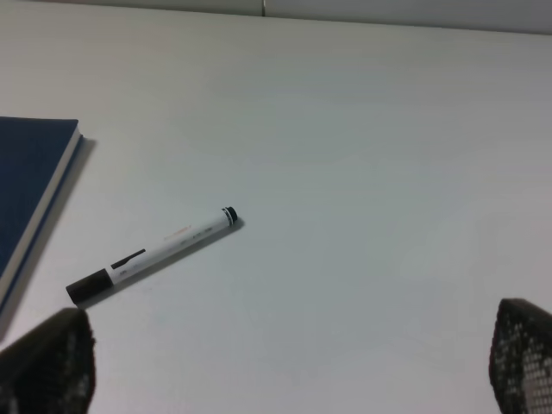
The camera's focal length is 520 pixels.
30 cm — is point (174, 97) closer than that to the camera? nope
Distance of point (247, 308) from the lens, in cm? 39.2 cm
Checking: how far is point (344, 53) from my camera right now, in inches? 24.1 in
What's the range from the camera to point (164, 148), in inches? 19.9 in
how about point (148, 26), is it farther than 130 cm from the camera nope
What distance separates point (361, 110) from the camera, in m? 0.543 m
